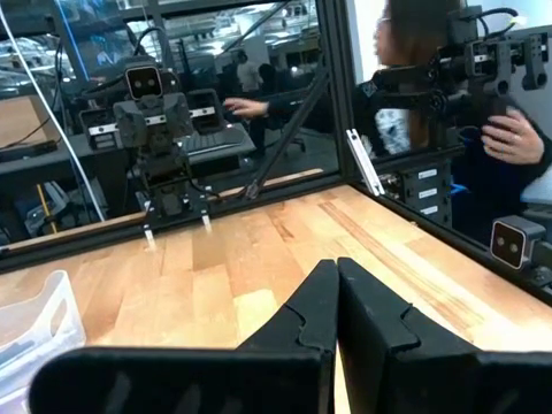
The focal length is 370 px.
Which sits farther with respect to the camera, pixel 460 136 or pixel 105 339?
pixel 460 136

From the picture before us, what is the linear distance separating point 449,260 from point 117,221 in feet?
2.129

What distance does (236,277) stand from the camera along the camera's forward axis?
0.499 m

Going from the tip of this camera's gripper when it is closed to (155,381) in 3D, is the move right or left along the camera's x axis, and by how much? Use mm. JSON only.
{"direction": "left", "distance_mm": 30}

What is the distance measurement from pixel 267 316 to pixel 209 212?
367mm

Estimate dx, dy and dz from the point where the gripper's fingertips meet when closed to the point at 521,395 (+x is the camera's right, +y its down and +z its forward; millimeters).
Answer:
(6, -2, -74)

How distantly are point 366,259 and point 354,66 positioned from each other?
1.366 feet

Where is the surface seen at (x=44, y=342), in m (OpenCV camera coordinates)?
(-0.203, 0.119, 0.339)

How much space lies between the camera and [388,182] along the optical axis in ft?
2.567

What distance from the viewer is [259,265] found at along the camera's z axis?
517mm

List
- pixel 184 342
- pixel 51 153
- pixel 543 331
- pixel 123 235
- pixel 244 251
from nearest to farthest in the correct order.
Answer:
pixel 543 331 < pixel 184 342 < pixel 244 251 < pixel 123 235 < pixel 51 153

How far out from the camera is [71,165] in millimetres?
987

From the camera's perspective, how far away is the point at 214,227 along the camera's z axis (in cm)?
68.7

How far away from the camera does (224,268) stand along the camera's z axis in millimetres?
527

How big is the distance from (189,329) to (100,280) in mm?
238

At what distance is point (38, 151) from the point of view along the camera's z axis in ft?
3.488

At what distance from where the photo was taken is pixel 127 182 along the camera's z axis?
1.013 metres

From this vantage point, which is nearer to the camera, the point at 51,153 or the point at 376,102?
the point at 376,102

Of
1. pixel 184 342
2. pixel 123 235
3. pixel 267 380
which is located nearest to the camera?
pixel 267 380

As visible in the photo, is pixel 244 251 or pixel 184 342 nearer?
pixel 184 342

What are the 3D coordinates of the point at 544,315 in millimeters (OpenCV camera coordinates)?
(235, 95, 307)

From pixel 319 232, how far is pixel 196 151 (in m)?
0.542

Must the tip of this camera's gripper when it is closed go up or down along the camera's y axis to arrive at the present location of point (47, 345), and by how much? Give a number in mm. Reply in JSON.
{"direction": "down", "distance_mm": 104}

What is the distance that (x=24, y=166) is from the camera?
97.9 cm

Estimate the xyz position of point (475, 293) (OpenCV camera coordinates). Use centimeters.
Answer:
(19.7, 8.6, 35.2)

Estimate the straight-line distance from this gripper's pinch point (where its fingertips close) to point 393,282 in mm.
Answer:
326

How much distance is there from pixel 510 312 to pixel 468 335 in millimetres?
46
